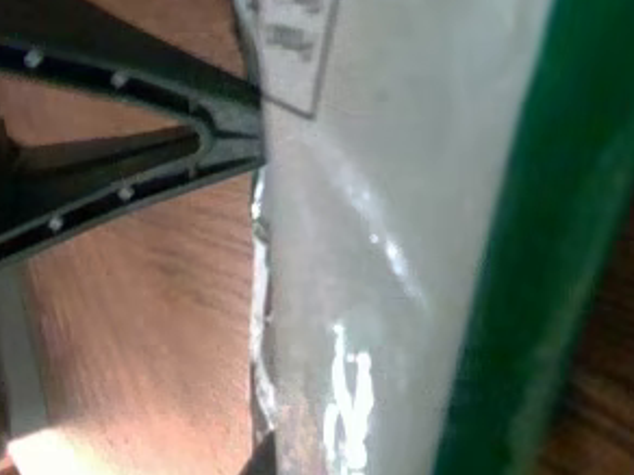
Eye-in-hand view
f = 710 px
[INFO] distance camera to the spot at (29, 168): 16.0 centimeters
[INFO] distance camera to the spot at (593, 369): 10.0 centimeters
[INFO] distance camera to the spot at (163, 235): 23.3 centimeters
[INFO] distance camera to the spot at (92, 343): 35.1 centimeters
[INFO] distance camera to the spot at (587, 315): 9.8 centimeters
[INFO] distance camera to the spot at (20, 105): 36.6 centimeters
